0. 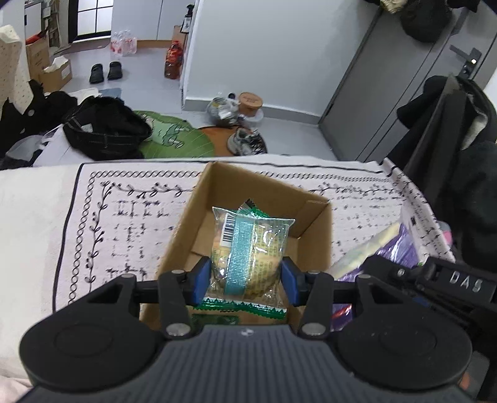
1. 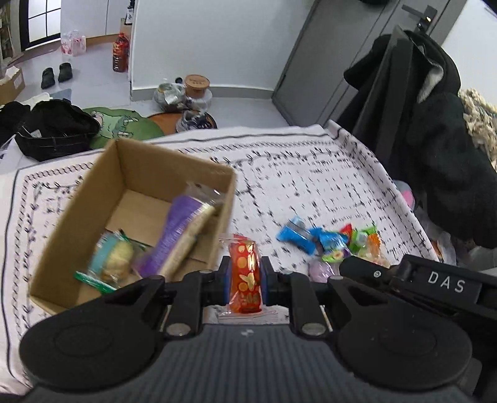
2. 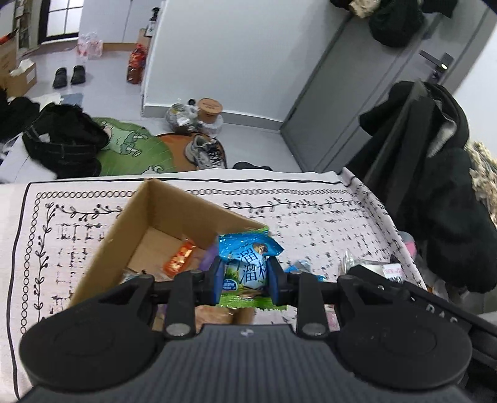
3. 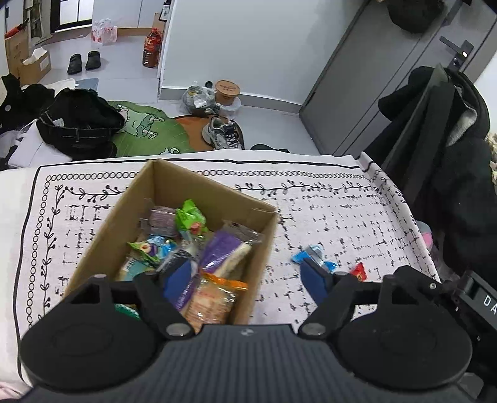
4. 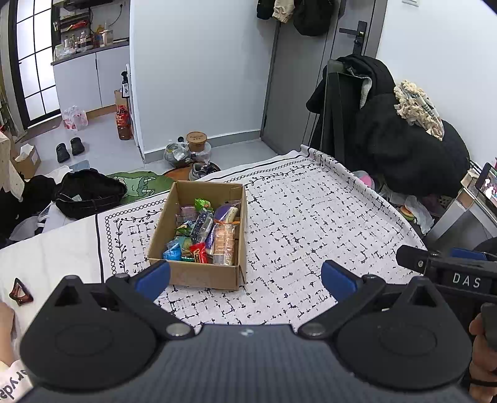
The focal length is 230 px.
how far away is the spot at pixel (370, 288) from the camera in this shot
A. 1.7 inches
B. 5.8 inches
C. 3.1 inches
C
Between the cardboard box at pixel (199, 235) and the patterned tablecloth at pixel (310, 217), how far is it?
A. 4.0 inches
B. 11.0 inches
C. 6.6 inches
B
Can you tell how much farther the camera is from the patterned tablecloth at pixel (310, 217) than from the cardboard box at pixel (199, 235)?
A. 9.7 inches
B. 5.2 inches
B
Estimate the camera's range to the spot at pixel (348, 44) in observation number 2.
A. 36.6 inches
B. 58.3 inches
A
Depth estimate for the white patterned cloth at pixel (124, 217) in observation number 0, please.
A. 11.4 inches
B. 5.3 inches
A
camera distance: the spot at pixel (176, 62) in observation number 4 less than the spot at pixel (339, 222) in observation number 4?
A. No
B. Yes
A
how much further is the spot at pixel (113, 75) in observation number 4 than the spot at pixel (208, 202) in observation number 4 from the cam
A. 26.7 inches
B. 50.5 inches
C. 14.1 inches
B
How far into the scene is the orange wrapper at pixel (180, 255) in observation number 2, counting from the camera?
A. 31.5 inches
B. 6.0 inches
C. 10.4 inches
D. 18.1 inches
C
